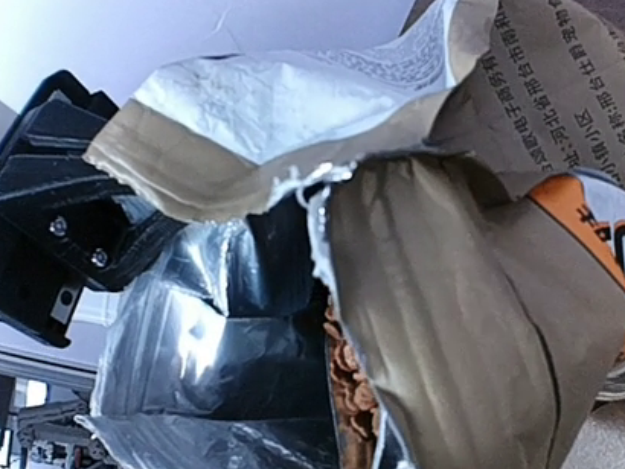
pixel 616,465 z-depth - 25.6 cm
pixel 299,290 z-depth - 18.2 cm
pixel 128,276 z-depth - 18.4 cm
pixel 557,422 z-depth - 8.6 cm
pixel 610,128 z-depth - 15.2 cm
pixel 383,250 z-depth - 9.2 cm
pixel 256,294 camera distance - 17.8 cm
est. distance pixel 256,294 to pixel 610,128 - 13.5 cm
